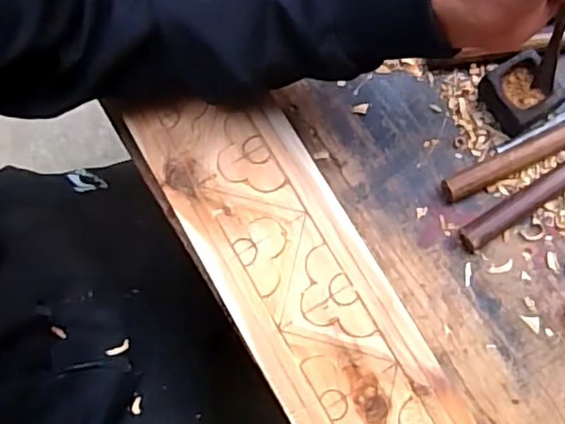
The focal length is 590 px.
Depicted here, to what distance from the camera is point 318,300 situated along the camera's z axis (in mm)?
390

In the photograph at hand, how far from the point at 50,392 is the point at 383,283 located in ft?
0.858

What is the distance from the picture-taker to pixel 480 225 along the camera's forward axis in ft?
1.285

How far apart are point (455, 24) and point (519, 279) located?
19.9cm

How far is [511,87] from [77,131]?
0.737 m

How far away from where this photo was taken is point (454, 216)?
0.413 metres

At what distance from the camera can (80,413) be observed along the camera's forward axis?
0.469 m

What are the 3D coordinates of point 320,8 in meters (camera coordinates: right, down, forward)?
(0.020, -0.108, 0.304)

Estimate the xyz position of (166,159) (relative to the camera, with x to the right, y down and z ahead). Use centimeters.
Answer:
(-7.9, -3.8, 42.8)

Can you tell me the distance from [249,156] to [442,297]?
166 mm

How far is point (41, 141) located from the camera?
95.8 centimetres

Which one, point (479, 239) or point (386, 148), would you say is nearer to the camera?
point (479, 239)

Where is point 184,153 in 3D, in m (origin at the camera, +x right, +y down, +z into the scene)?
(-0.066, -0.042, 0.425)

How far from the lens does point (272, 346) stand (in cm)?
39.4

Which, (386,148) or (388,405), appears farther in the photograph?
(386,148)

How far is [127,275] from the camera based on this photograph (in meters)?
0.554

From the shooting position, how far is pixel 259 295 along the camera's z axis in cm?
40.0

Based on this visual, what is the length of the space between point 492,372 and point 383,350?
0.081m

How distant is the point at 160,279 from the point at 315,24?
1.058 ft

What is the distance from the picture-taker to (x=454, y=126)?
0.424 metres
